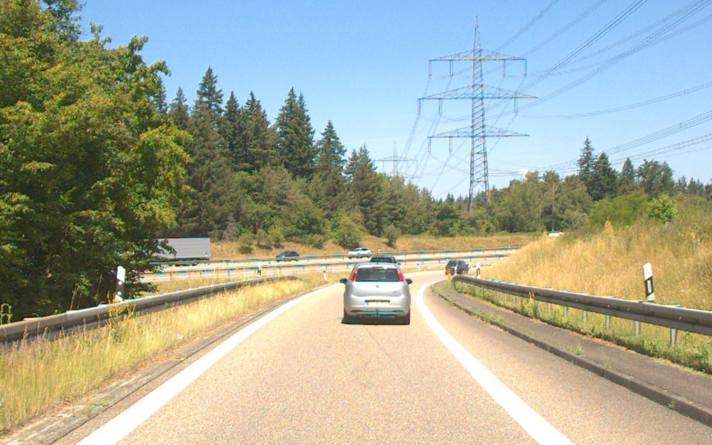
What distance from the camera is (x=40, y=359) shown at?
34.0 feet

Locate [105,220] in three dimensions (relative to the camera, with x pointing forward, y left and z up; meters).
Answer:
(24.41, 6.00, 0.05)

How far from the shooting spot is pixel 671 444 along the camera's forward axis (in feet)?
28.6

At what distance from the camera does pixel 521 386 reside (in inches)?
505

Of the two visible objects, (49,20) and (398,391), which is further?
(49,20)

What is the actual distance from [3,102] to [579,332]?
40.3ft

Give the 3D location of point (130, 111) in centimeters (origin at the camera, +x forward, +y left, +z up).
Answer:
(2814, 623, 291)

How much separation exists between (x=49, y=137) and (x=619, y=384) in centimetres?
1229

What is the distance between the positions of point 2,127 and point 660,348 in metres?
12.4

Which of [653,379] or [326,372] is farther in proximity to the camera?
[326,372]

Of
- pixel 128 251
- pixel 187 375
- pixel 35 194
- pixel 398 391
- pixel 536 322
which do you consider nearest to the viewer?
pixel 398 391

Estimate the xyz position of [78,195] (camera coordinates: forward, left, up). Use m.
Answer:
(25.11, 6.84, 0.64)

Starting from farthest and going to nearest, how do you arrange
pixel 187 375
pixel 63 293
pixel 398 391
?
pixel 63 293
pixel 187 375
pixel 398 391

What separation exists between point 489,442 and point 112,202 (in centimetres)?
1747

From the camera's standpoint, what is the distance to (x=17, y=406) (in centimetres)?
914

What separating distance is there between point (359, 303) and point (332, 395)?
1190 cm

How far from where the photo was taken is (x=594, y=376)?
13.9 m

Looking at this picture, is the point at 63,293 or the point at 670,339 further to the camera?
the point at 63,293

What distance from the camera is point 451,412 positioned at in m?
10.5

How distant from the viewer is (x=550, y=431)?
9315 millimetres

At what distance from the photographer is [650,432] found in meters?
9.40

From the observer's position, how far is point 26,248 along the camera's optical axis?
72.3ft

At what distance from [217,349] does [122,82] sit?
45.6 ft
